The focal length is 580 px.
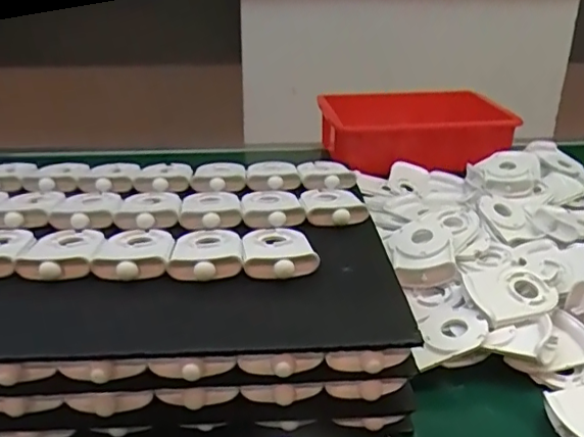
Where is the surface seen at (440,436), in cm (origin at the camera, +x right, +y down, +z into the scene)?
(11.1, 16.3, 43.2)

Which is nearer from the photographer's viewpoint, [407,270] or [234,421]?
[234,421]

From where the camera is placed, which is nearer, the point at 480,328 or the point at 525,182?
the point at 480,328

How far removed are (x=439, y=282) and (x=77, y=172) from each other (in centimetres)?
39.2

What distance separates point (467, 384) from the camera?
0.474 meters

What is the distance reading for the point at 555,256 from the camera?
59.8cm

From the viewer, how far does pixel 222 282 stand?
454 millimetres

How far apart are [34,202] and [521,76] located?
133.8cm

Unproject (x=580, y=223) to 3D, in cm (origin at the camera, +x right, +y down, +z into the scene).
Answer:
(33.4, 0.5, 66.9)

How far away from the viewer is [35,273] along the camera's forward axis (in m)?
0.440

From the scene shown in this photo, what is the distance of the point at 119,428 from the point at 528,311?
1.141 ft

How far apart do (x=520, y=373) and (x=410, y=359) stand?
12.8cm

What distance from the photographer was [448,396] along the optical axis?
0.459 m

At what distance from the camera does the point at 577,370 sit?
18.75 inches

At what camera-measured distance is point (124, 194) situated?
604 mm

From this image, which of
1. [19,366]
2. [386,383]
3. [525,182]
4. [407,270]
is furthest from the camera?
[525,182]

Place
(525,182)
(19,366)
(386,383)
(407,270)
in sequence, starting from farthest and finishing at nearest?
(525,182)
(407,270)
(386,383)
(19,366)

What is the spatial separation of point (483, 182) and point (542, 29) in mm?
918

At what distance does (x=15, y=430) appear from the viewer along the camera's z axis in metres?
0.386

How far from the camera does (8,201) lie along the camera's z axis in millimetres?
557

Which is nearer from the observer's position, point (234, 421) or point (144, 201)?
point (234, 421)

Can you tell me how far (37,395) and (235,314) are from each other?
14.4 cm

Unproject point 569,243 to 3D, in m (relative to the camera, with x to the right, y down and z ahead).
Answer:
(0.296, 0.027, 0.616)
